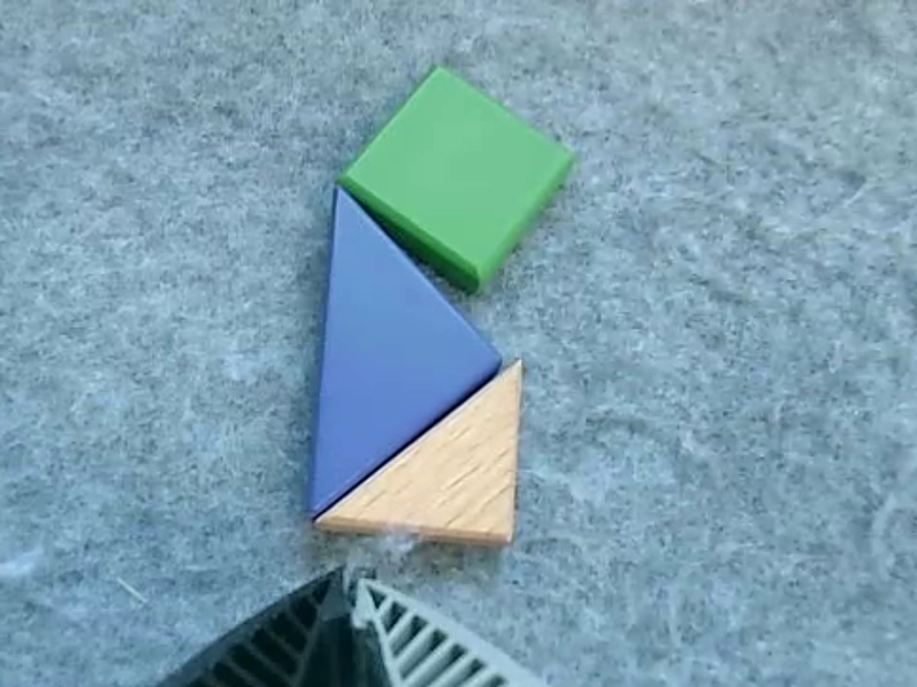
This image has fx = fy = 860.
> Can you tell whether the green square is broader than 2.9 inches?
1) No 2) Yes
1
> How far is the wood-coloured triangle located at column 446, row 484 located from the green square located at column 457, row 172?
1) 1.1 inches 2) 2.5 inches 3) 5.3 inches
2
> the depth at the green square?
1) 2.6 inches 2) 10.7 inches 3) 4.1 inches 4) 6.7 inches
4
